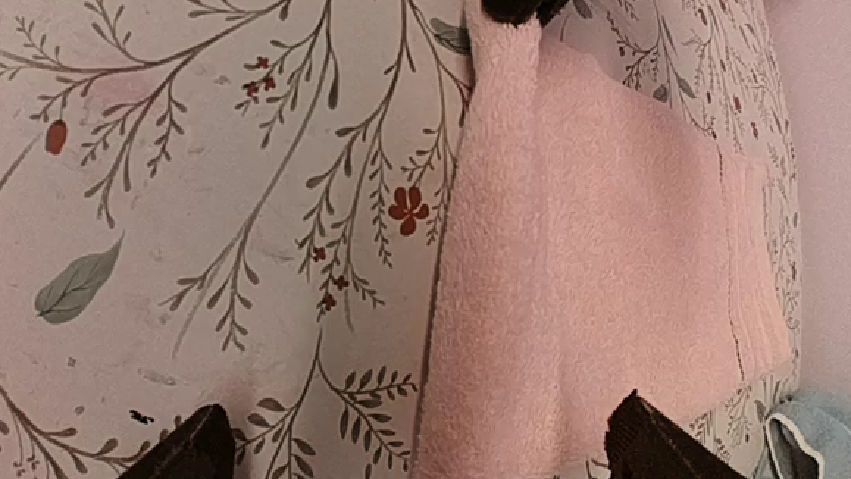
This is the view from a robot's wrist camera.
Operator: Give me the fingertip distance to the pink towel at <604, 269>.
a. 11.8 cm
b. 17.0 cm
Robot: a. 11.8 cm
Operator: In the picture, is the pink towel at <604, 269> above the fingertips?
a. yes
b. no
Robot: a. yes
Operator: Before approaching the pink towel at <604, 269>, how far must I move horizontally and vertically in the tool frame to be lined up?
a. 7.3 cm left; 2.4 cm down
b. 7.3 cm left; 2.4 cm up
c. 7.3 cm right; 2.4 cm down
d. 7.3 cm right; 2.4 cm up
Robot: c. 7.3 cm right; 2.4 cm down
